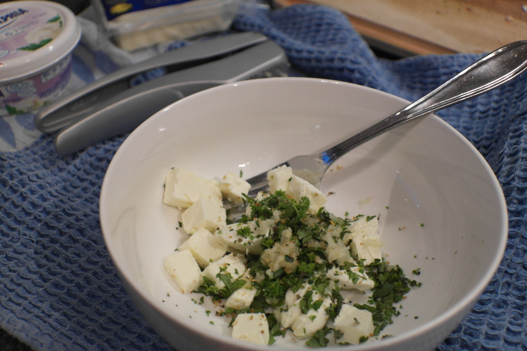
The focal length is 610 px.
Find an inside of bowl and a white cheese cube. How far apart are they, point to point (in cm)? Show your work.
Inside of bowl: pixel (367, 179), depth ≈ 33.7 cm
White cheese cube: pixel (245, 235), depth ≈ 28.8 cm
Difference in the image plane ≈ 7.0 cm
Depth difference = 33.7 − 28.8 = 4.9 cm
Total distance = √(difference in the image plane² + depth difference²) = √(7.0² + 4.9²) = 8.5 cm
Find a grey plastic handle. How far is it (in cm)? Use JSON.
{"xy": [123, 79], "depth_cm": 37.4}
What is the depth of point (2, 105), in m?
0.363
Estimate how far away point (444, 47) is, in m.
0.427
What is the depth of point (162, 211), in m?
0.311
